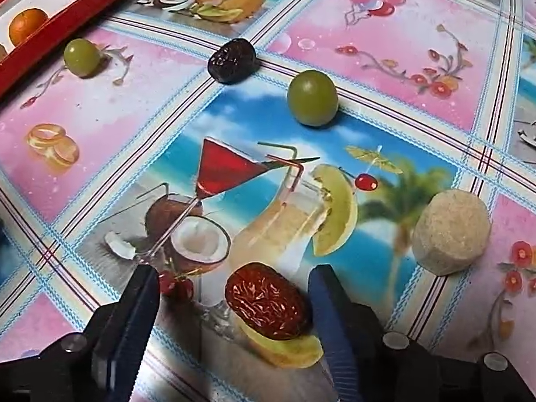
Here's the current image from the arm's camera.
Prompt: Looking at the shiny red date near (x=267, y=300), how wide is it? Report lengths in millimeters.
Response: 20 mm.

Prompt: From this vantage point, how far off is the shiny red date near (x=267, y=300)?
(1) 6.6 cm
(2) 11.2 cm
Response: (2)

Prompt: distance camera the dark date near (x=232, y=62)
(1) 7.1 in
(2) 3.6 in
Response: (1)

